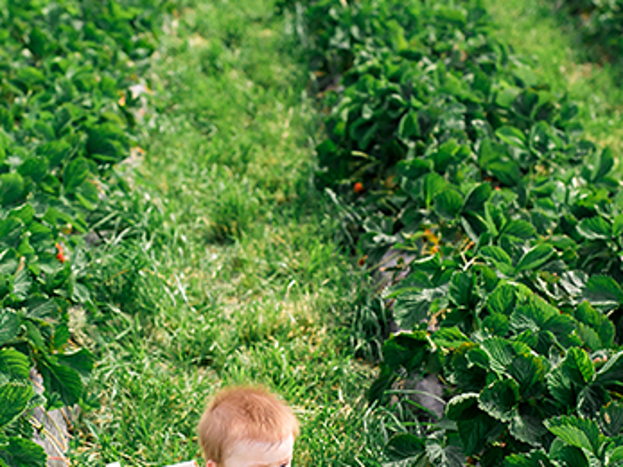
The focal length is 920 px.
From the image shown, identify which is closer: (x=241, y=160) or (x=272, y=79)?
(x=241, y=160)

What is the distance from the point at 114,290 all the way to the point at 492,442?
2173 millimetres

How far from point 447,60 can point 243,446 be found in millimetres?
3922

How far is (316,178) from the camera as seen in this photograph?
5.41m

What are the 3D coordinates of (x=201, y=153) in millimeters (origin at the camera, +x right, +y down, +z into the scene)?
(-708, -499, 5990)

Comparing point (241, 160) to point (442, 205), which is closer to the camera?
point (442, 205)

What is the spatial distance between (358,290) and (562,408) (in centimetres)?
184

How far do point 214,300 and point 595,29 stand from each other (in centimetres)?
612

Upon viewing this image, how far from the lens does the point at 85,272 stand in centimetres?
378

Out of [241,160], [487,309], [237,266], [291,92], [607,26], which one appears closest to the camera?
[487,309]

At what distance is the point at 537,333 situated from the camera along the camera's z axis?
9.44 ft

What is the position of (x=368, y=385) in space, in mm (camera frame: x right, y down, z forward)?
(238, 637, 3828)

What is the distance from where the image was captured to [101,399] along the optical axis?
12.0ft

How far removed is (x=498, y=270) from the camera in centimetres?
325

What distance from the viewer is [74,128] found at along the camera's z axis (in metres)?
4.58

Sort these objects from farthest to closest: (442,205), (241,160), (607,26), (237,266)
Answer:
1. (607,26)
2. (241,160)
3. (237,266)
4. (442,205)

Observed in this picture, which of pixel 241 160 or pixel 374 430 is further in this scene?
pixel 241 160

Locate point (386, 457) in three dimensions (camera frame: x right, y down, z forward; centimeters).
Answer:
(24, 71, 288)

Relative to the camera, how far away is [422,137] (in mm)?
4803

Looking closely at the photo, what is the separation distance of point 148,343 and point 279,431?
170 cm

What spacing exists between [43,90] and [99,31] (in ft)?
3.82

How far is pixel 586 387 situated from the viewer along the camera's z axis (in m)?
2.68

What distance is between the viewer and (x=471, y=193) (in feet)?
12.6
